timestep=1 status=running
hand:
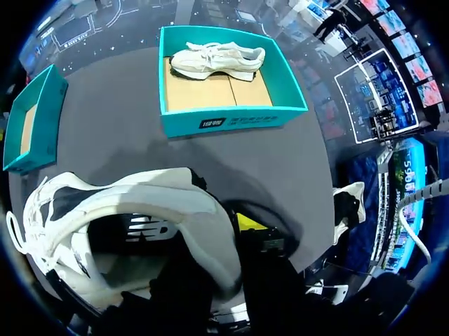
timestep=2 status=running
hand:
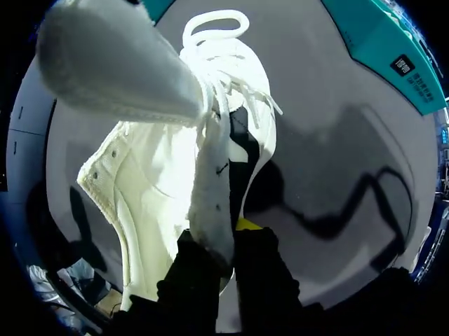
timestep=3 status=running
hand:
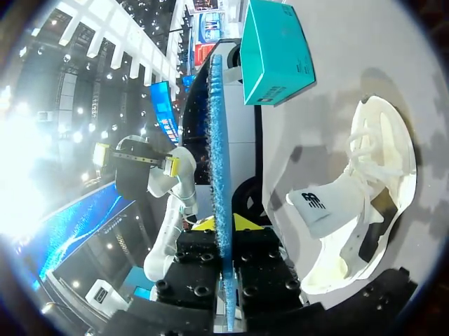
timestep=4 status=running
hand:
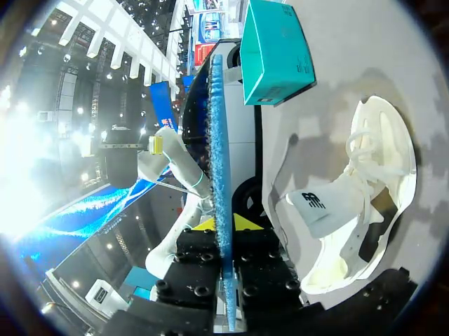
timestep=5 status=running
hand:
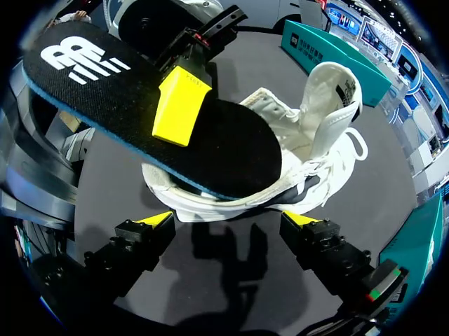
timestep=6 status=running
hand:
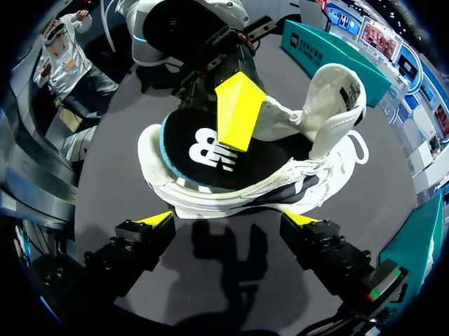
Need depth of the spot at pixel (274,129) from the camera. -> The spot at pixel (274,129) sits 15.2cm from the camera.
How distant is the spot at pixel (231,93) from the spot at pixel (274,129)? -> The 3D distance between the spot at pixel (274,129) and the spot at pixel (231,93) comes to 8.5cm.
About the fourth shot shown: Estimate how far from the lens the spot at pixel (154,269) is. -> Measured from the camera, the spot at pixel (154,269) is 38.0cm away.
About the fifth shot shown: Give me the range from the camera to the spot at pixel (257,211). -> The spot at pixel (257,211) lies at roughly 18.9cm from the camera.
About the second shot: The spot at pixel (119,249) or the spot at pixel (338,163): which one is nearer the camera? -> In the depth comparison of the spot at pixel (119,249) and the spot at pixel (338,163), the closer one is the spot at pixel (338,163).
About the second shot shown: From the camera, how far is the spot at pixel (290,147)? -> The camera sees the spot at pixel (290,147) at a depth of 16.2cm.
